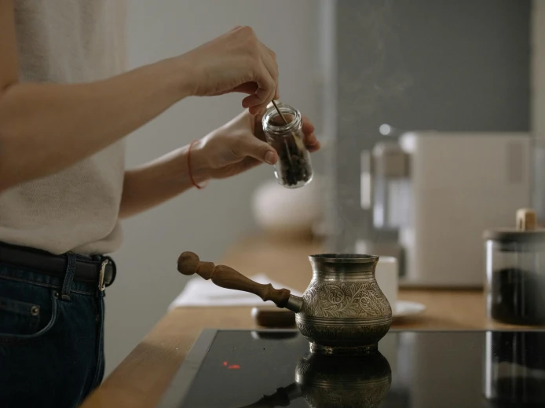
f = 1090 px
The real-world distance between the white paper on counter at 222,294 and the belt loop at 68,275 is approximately 0.45 metres.
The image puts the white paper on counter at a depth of 1.62 metres.
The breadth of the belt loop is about 0.01 metres.
